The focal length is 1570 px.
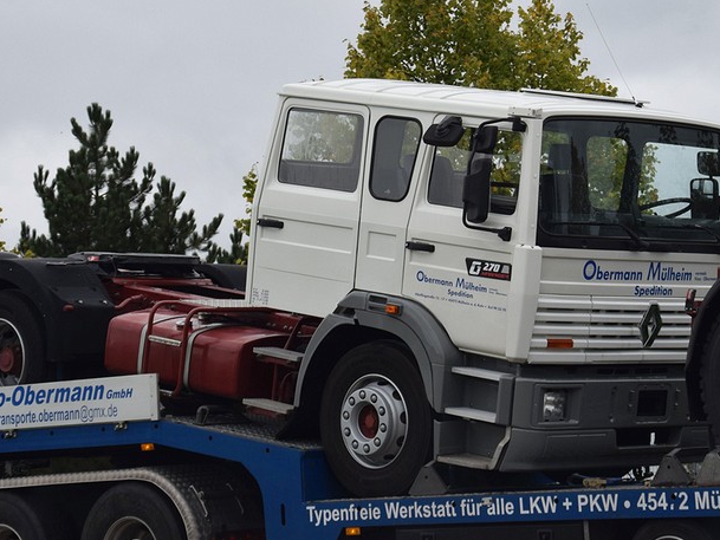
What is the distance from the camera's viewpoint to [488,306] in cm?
878

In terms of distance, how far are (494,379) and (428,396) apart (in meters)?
0.40

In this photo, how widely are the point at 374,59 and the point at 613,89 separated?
3.78 m

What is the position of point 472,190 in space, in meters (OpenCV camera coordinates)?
(0.62, -0.44, 8.74)

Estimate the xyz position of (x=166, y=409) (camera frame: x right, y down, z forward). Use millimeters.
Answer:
(-1312, 944, 10646)

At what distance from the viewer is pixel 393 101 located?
9.51m

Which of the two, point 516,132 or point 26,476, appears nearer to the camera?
point 516,132

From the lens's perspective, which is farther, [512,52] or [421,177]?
[512,52]

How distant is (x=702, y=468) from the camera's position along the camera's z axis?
7989 mm

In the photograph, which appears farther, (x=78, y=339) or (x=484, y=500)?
(x=78, y=339)

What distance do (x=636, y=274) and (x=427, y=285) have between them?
1.20m

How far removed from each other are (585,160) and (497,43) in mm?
15702

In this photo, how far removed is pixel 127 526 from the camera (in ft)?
34.9

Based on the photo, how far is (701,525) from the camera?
796 centimetres

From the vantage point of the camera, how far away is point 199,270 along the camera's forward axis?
502 inches

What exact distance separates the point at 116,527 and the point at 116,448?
0.63m

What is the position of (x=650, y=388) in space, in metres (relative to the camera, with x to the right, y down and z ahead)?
(1.69, 0.69, 9.16)

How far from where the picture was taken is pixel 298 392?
956cm

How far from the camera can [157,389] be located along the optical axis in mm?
10271

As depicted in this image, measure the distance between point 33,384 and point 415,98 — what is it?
3.56 meters

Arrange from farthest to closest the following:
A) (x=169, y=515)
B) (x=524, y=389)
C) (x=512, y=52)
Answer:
(x=512, y=52) > (x=169, y=515) > (x=524, y=389)

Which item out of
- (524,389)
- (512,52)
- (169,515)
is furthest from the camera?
(512,52)

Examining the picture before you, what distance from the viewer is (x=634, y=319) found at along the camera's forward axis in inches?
358
